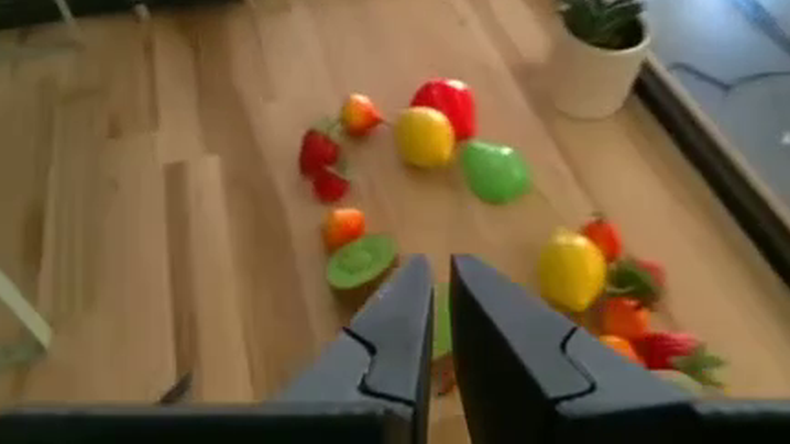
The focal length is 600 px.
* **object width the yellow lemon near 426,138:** 0.044 m.
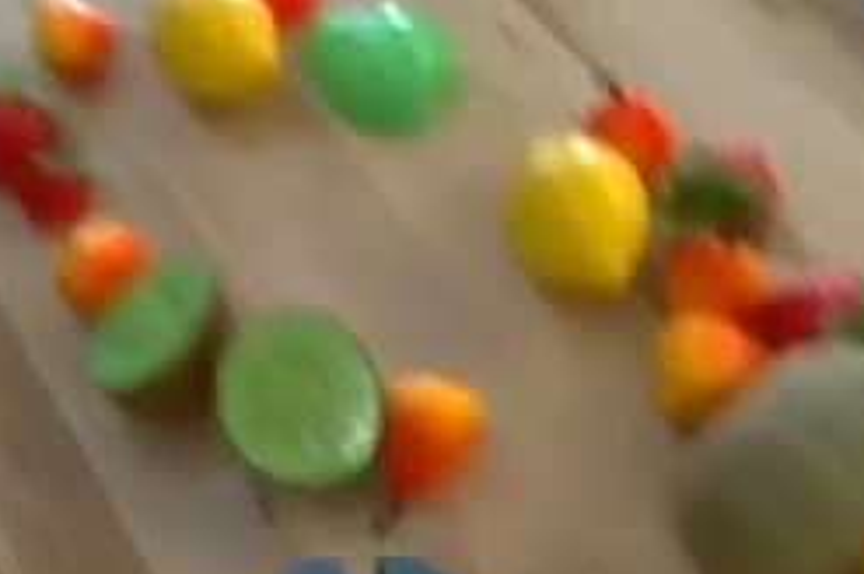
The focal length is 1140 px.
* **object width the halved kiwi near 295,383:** 0.048 m.
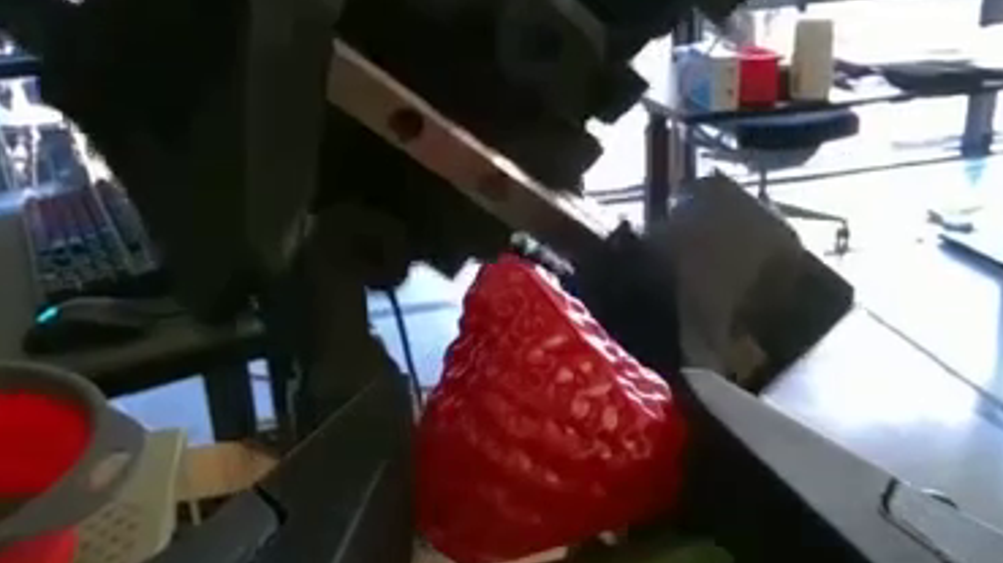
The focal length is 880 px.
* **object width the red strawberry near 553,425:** 0.027 m.
